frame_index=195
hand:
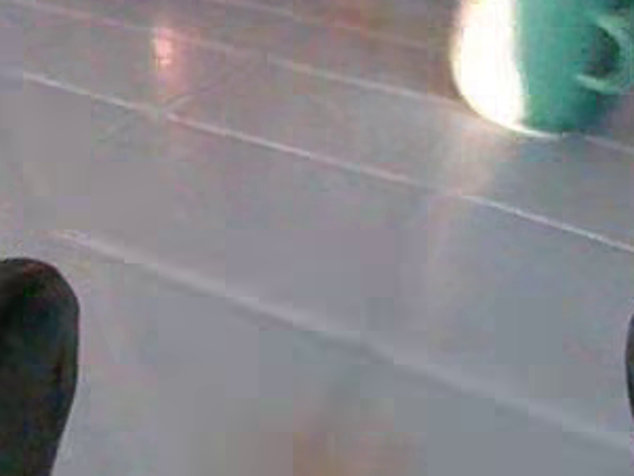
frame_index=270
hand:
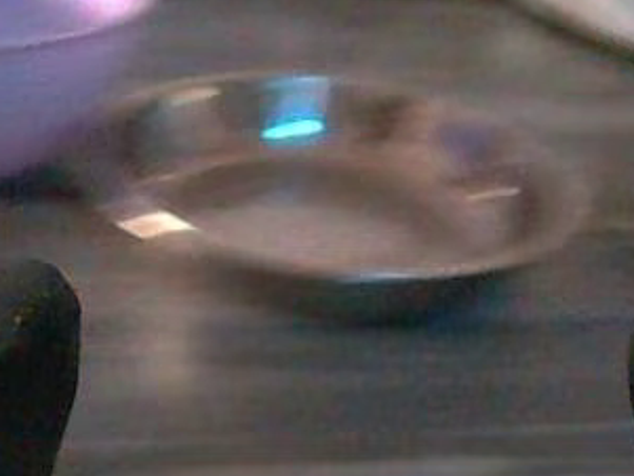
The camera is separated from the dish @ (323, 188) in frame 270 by 31 centimeters.
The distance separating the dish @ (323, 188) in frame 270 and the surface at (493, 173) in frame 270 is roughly 6 centimeters.
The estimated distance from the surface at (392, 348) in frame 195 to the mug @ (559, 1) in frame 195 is 18 centimeters.
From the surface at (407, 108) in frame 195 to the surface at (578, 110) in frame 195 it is 7 centimeters.
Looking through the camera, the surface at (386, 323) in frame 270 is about 24 centimeters away.
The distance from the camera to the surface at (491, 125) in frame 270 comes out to 31 centimeters.
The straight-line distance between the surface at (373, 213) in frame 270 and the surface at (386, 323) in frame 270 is 6 centimeters.
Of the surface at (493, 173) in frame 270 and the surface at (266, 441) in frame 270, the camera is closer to the surface at (266, 441) in frame 270.
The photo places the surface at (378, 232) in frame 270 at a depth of 29 centimeters.
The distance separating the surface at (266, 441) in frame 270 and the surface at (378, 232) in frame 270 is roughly 11 centimeters.
